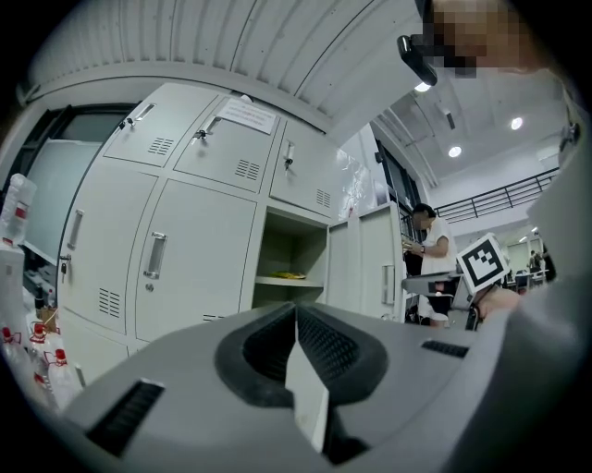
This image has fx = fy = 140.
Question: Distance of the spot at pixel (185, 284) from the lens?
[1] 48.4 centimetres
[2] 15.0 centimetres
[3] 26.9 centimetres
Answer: 3

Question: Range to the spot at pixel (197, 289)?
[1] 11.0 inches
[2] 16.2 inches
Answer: 1

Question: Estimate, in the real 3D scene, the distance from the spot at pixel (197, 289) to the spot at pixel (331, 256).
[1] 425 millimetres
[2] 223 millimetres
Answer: 1

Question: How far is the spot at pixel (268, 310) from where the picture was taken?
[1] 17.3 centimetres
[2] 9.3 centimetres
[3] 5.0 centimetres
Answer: 2

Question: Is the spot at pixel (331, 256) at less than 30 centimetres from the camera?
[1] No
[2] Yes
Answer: 1

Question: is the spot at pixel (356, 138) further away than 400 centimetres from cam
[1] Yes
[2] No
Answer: 2

